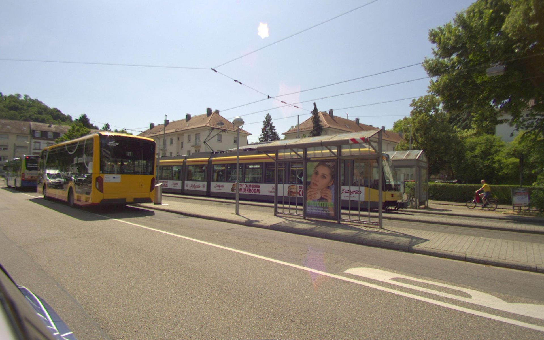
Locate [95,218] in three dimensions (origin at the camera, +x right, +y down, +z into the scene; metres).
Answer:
(-6.34, 1.77, 10.39)

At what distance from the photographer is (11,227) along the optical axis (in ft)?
27.8

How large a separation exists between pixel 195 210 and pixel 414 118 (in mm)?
39372

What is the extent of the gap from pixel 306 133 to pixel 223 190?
34481mm

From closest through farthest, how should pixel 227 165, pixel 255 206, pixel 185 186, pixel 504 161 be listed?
pixel 255 206
pixel 227 165
pixel 185 186
pixel 504 161

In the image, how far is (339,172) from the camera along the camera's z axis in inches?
345

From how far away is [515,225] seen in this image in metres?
9.22

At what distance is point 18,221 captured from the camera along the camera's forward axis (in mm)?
9557

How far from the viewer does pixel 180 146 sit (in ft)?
185

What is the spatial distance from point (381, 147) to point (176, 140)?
53.3 m

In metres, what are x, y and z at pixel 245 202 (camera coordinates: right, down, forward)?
(-1.38, 2.02, 17.47)

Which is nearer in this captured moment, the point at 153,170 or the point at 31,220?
the point at 31,220

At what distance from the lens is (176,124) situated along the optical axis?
210 ft

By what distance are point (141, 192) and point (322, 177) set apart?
312 inches

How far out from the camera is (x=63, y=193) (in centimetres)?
1395

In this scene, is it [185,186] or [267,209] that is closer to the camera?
[267,209]

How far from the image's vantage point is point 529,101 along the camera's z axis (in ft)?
45.2

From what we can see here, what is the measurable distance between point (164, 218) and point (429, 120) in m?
42.6

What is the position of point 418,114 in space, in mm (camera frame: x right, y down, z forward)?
(22497, -7936, 42171)

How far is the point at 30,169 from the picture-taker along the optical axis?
24.6 meters

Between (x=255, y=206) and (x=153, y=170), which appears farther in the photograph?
(x=255, y=206)

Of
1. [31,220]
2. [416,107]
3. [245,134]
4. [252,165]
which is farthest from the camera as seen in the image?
[245,134]

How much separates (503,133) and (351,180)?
4228 centimetres
